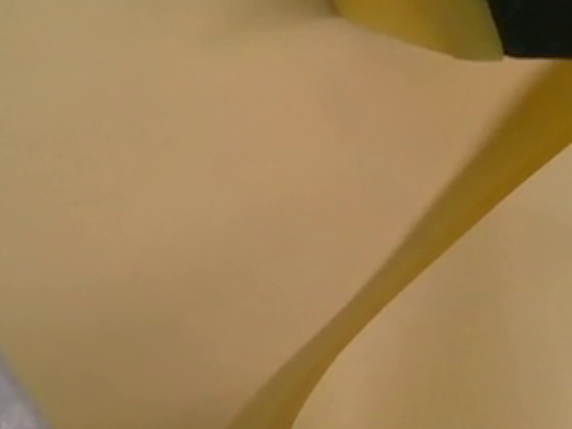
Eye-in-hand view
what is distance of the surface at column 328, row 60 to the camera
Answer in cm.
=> 10.2 centimetres
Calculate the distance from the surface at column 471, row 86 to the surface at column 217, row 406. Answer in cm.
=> 5.3 centimetres
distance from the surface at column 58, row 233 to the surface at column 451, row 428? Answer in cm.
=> 5.5 centimetres
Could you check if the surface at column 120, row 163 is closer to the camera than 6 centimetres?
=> No
